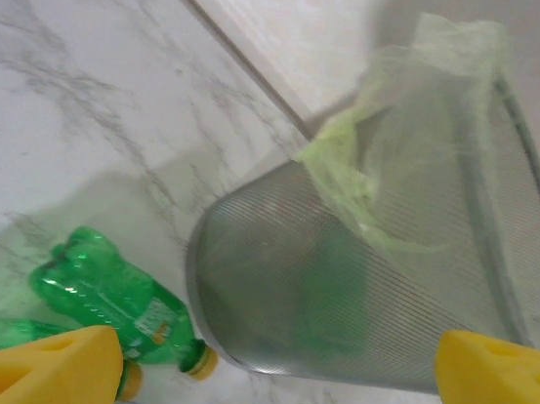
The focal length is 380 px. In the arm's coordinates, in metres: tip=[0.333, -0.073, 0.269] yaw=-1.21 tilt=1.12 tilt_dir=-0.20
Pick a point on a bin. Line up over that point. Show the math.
Bin: at (372, 279)
Going straight down, the gripper lands at: (1, 356)
Error right in the image ≈ 0.135 m
Error up in the image ≈ 0.047 m
Image right, in the arm's axes = (cos(yaw), sin(yaw)) = (cos(-1.21), sin(-1.21)) = (0.353, -0.936)
Image up, in the arm's axes = (-sin(yaw), cos(yaw)) = (0.936, 0.353)
Move = error right × image right + error up × image up = 0.135 × (0.353, -0.936) + 0.047 × (0.936, 0.353) = (0.092, -0.110) m
Target = tip + move = (0.333, -0.073) + (0.092, -0.110) = (0.425, -0.183) m
Length of the move = √(0.092² + (-0.110)²) = 0.143 m
Lined up before the move (within 0.02 m)? 0.143 ≥ 0.02, so no
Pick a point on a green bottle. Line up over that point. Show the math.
Green bottle: at (119, 294)
Going straight down, the gripper lands at: (1, 356)
Error right in the image ≈ 0.049 m
Error up in the image ≈ 0.043 m
Image right, in the arm's axes = (cos(yaw), sin(yaw)) = (cos(-1.21), sin(-1.21)) = (0.353, -0.936)
Image up, in the arm's axes = (-sin(yaw), cos(yaw)) = (0.936, 0.353)
Move = error right × image right + error up × image up = 0.049 × (0.353, -0.936) + 0.043 × (0.936, 0.353) = (0.058, -0.031) m
Target = tip + move = (0.333, -0.073) + (0.058, -0.031) = (0.391, -0.104) m
Length of the move = √(0.058² + (-0.031)²) = 0.066 m
Lined up before the move (within 0.02 m)? 0.066 ≥ 0.02, so no
